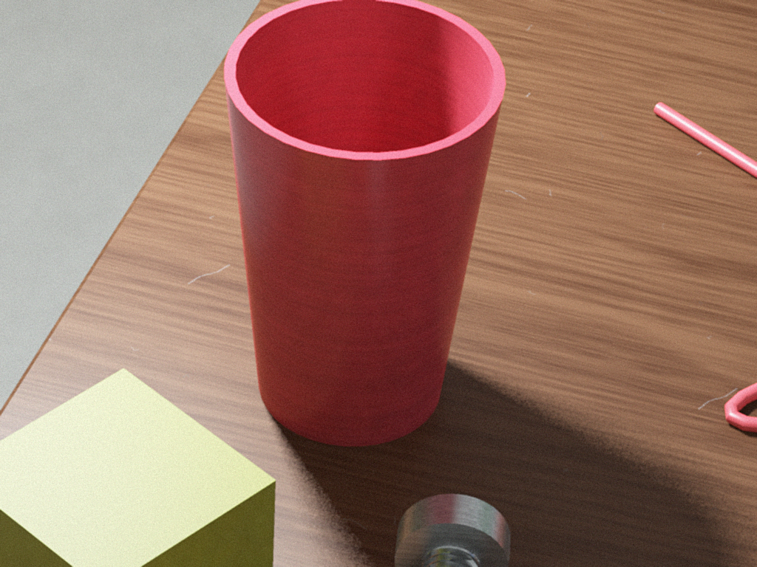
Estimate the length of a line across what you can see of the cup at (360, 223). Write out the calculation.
Real span: about 6.4 cm
Endpoints: (240, 223), (475, 223)
Span in pixels = 475 - 240 = 235 px
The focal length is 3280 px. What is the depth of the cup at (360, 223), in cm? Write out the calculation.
Distance = focal length * real span / span in pixels = 3280 * 6.4 / 235 = 89.3 cm
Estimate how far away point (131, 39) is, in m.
2.28
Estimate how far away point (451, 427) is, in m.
0.94
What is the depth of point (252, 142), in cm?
86.6
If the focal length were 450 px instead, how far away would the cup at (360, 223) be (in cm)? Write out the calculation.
Distance = focal length * real span / span in pixels = 450 * 6.4 / 235 = 12.3 cm
